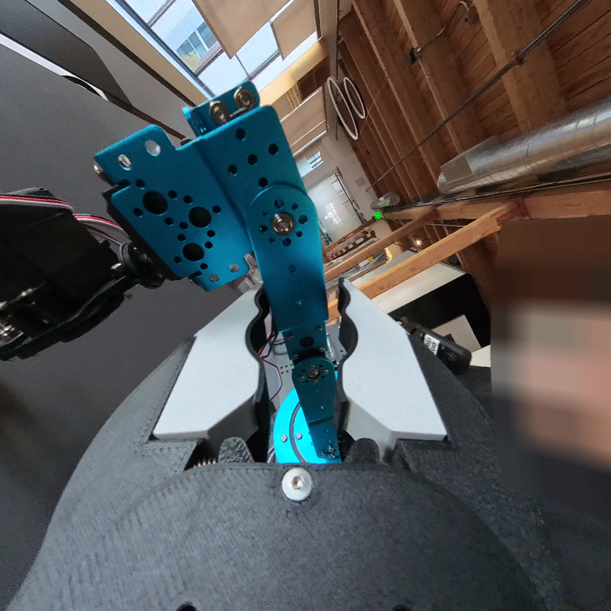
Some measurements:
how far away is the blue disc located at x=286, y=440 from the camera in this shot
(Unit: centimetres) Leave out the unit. 24.2
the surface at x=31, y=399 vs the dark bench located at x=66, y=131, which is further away dark bench located at x=66, y=131
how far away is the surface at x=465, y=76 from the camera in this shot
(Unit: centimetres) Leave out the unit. 318.8
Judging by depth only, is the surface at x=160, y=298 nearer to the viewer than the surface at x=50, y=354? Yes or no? no
